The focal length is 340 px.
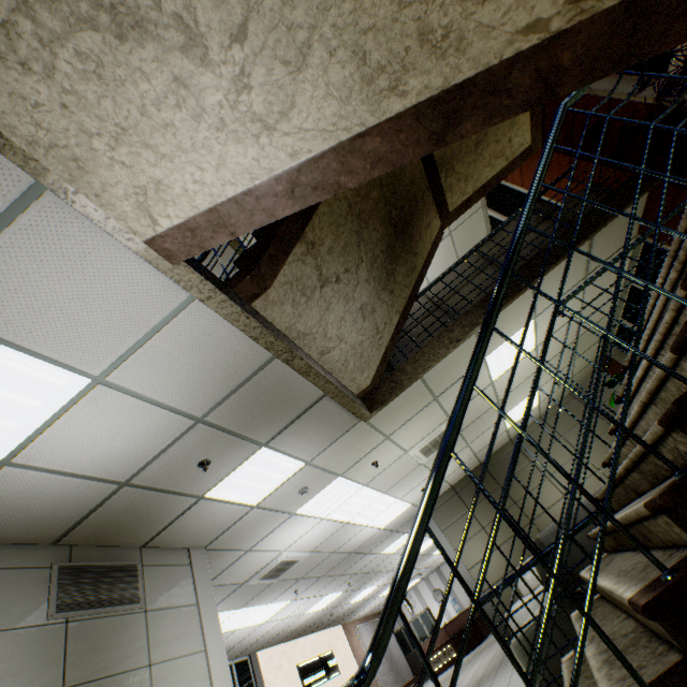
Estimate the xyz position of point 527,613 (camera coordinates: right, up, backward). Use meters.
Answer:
(3.70, -5.42, -6.90)

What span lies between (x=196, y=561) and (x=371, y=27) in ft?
19.0

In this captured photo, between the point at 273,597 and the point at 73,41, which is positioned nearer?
the point at 73,41

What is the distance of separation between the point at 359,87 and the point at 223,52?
517 millimetres

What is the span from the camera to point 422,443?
249 inches

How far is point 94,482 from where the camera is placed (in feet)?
10.5

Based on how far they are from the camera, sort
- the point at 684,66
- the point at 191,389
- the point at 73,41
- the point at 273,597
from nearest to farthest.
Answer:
the point at 73,41 → the point at 191,389 → the point at 684,66 → the point at 273,597

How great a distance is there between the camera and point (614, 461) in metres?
1.30

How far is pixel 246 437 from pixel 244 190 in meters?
2.86

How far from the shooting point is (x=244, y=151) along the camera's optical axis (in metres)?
1.59

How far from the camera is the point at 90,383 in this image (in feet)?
8.50

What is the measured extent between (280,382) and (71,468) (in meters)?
1.93

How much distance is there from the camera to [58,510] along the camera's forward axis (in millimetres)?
3205

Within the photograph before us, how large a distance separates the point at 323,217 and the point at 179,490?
337 centimetres

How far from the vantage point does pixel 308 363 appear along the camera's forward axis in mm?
3449

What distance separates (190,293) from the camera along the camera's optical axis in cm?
242

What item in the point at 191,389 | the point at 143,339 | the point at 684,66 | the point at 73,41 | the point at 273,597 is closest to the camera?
the point at 73,41

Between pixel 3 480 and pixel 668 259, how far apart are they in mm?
5121

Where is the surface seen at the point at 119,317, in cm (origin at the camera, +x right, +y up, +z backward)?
(-155, 18, -238)

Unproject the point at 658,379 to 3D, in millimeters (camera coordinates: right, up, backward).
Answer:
(1553, -177, -1693)

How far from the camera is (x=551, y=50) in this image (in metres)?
1.25

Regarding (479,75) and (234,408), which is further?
(234,408)

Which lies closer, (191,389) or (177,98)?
(177,98)
